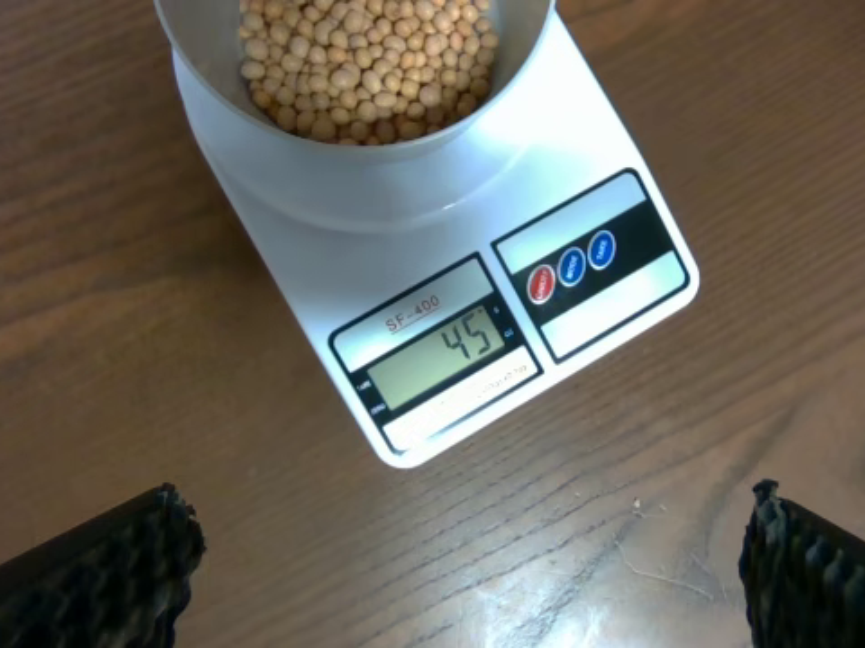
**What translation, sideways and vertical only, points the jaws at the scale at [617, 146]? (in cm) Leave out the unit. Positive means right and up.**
[5.8, 3.3]

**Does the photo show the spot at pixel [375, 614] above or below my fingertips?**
Below.

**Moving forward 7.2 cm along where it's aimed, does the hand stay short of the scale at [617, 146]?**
Yes.

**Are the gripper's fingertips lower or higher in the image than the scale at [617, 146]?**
Lower.

